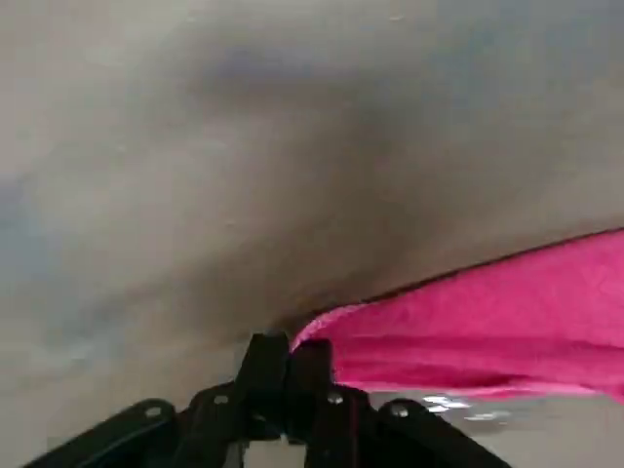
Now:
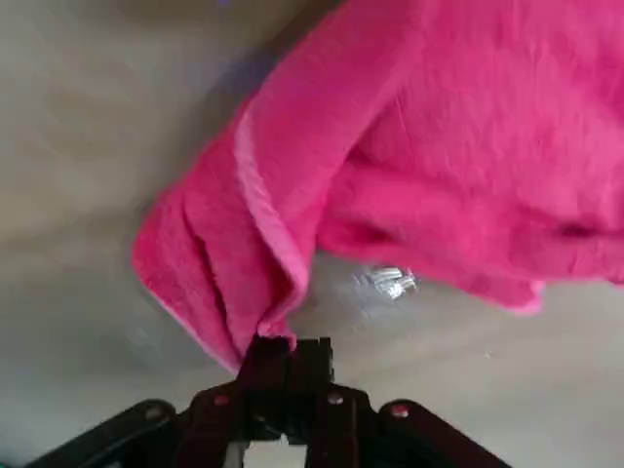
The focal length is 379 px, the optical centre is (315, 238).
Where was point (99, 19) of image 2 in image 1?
[207, 333]
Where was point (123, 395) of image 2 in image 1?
out of view
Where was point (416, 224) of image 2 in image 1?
hidden
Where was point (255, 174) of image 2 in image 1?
hidden
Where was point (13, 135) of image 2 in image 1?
[162, 390]
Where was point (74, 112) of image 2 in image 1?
[193, 375]
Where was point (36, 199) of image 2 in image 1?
hidden
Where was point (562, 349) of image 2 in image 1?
out of view
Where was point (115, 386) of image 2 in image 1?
out of view
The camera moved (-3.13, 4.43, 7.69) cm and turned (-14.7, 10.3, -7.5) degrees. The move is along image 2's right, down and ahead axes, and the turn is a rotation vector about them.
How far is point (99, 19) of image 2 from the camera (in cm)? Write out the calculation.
Same point in image 1: (207, 333)
Lens distortion: small
With the camera's turn undone = (207, 333) rotated by (14.7, -10.3, 7.5) degrees = (127, 217)
Disparity in y = 217 − 19 = 198 px
Pixels from centre = 217 − 238 = -21 px
Depth = (focal length × move down − pixels from centre × move ahead) / disparity = (379 × 4.43 − (-21) × 7.69) / 198 = (1678.97 − (-161.49)) / 198 = 1840.46 / 198 = 9.3 cm
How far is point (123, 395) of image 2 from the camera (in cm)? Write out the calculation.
Same point in image 1: out of view, so can't triangulate
Depth ≈ 19.3 cm
